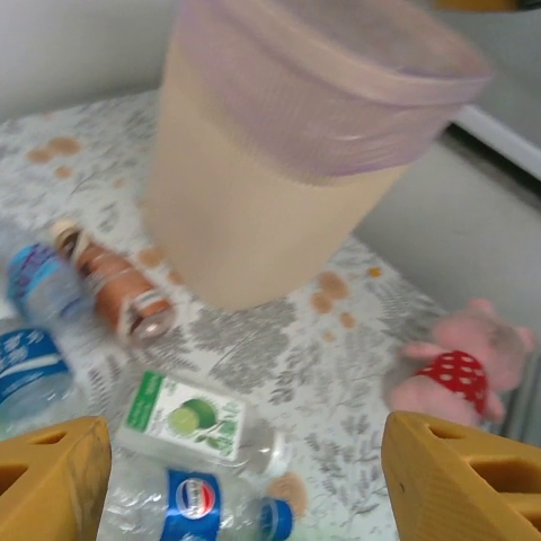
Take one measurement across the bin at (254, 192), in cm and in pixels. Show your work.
True span ≈ 25.2 cm
Opposite edges: (174, 25), (374, 206)
Apparent span = √((374 − 174)² + (206 − 25)²) = 270 px
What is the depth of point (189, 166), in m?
0.405
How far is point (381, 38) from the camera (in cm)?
46.9
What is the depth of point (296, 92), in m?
0.299
